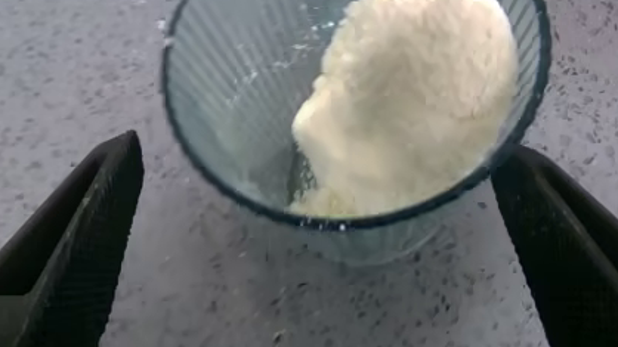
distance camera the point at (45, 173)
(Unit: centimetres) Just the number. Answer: 23.2
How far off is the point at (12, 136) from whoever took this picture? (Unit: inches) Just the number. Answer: 9.5
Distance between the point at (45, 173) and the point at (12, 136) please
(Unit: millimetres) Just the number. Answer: 33
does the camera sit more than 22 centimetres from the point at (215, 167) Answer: nope
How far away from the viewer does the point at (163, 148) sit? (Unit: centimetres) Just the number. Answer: 22.6
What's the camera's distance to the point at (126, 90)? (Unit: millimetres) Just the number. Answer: 240
